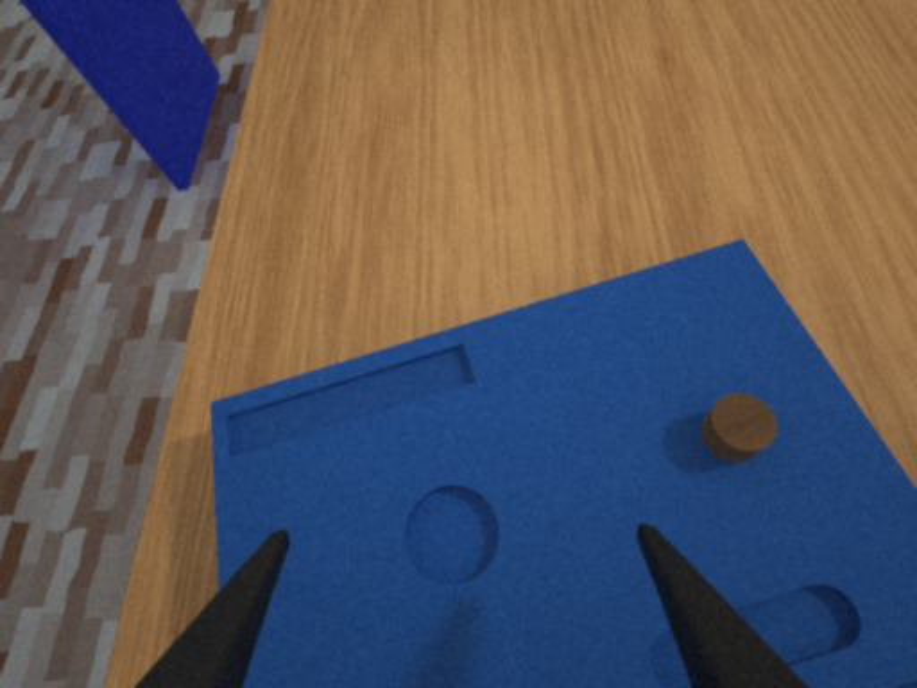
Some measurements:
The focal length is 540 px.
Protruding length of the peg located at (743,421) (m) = 0.01 metres
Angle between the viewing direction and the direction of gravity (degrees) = 29°
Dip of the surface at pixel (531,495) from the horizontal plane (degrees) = 0°
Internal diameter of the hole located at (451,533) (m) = 0.03 metres
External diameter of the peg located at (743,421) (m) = 0.02 metres
